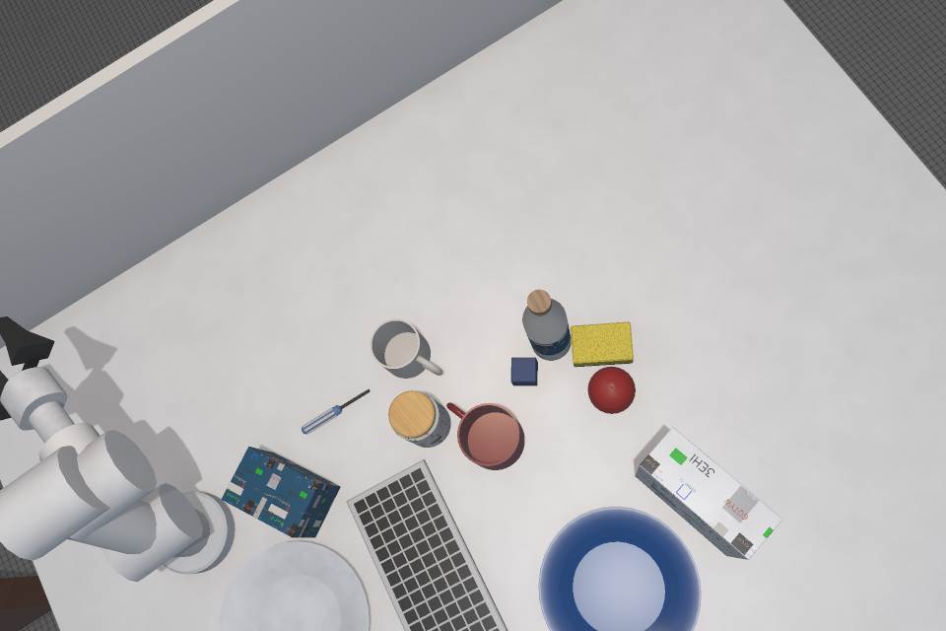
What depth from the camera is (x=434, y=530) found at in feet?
4.057

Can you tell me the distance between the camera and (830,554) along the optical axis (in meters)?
1.165

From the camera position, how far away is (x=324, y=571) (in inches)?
49.35

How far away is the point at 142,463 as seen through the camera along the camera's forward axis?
1059 mm

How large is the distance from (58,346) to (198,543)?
43.9cm

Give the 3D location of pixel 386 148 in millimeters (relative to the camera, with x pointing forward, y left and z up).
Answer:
(1417, 142, 275)

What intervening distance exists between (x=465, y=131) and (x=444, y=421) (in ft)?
1.580

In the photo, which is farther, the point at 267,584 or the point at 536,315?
the point at 267,584

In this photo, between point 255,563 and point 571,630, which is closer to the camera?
point 571,630

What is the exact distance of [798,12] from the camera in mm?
2149

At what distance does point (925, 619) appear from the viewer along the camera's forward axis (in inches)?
44.41

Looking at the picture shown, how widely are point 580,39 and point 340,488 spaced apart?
81.2cm

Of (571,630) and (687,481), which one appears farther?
(571,630)

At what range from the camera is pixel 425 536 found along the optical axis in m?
1.239

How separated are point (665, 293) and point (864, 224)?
0.306 metres

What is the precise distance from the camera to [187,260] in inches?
56.01

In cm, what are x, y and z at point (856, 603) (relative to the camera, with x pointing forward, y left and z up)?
(114.5, -51.0, -38.3)

